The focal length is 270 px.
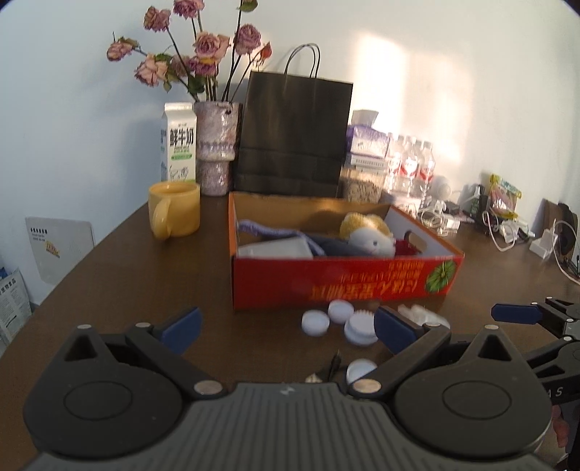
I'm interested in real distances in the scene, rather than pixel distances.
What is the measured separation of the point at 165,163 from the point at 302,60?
0.46 metres

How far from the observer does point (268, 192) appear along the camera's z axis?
2.208ft

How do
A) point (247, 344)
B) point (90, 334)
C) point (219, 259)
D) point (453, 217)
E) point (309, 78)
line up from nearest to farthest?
point (90, 334), point (247, 344), point (219, 259), point (309, 78), point (453, 217)

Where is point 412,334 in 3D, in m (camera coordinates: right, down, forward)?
(0.051, 0.038, 0.098)

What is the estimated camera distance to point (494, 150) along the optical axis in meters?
0.74

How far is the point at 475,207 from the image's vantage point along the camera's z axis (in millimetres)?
787

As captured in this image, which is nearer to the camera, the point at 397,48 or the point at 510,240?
the point at 397,48

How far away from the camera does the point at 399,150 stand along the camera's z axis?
0.71m

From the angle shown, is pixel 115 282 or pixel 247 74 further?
pixel 247 74

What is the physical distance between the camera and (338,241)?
38.2 centimetres

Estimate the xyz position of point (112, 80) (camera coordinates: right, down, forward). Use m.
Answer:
(-0.550, -0.506, 0.600)

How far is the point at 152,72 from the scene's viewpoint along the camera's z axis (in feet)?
1.40

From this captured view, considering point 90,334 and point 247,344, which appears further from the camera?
point 247,344

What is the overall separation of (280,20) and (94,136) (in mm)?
678

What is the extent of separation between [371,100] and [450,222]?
42.1 cm

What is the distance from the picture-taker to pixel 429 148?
71.3 centimetres

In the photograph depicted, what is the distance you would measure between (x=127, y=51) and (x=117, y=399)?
711 millimetres

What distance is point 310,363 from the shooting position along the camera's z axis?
24.2 centimetres

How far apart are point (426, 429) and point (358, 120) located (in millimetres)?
737

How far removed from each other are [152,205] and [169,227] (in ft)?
0.16

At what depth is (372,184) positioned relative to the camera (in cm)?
66.6

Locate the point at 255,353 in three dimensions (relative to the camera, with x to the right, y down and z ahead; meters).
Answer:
(-0.032, 0.108, 0.246)

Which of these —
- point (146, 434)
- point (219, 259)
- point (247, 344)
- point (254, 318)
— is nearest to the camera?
point (146, 434)
